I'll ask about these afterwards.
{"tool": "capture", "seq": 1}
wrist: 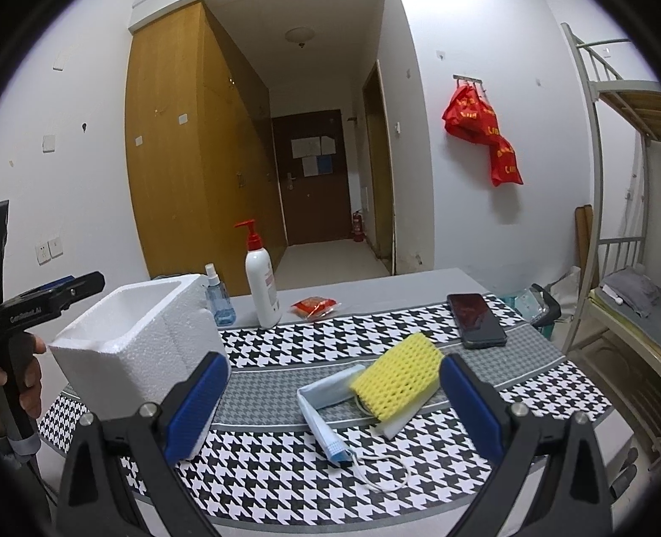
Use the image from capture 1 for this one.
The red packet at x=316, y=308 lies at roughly 475 millimetres from the camera.
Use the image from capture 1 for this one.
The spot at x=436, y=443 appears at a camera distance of 207 millimetres.
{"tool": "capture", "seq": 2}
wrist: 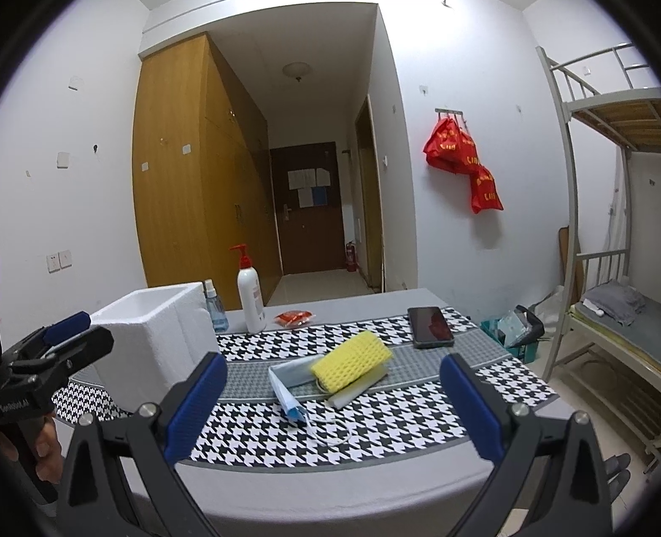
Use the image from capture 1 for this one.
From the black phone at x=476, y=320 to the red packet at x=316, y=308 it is 290 millimetres.
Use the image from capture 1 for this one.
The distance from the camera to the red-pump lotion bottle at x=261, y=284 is 442 millimetres.
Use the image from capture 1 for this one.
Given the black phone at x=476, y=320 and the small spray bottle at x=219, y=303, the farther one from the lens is the small spray bottle.
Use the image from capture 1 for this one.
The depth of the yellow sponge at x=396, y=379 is 257 millimetres.
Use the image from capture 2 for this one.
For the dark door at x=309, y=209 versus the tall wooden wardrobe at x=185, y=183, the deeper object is the dark door.
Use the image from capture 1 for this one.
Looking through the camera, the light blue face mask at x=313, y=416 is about 223 millimetres away.
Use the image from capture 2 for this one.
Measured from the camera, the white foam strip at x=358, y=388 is 333 millimetres away.
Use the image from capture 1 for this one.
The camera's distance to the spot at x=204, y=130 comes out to 1287 millimetres.
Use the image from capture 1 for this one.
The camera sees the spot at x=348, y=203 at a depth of 3881 millimetres.
